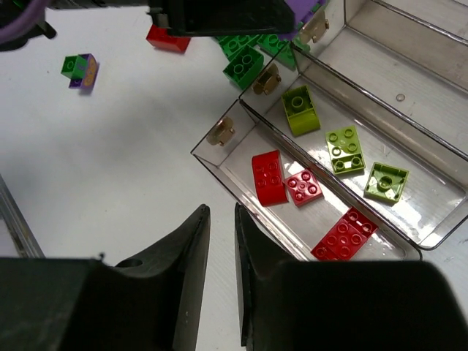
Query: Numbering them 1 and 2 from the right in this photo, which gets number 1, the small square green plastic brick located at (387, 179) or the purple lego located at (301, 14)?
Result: the small square green plastic brick
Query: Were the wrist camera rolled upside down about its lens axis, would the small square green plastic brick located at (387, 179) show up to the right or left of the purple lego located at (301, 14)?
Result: left
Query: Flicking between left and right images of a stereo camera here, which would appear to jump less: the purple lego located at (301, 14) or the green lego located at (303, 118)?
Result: the green lego
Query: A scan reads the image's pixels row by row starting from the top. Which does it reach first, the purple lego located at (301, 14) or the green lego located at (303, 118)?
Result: the purple lego
